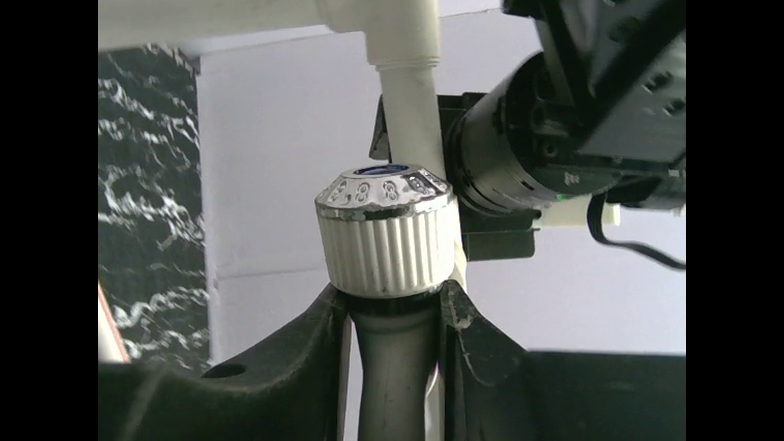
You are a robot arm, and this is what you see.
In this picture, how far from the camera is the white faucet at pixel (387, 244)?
0.111 m.
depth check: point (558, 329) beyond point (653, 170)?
Yes.
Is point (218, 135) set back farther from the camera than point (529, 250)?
Yes.
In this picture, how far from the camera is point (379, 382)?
0.120 m.
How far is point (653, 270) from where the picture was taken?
0.687 m.
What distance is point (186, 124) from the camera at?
0.744 m.
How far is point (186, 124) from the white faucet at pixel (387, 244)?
0.731 m.
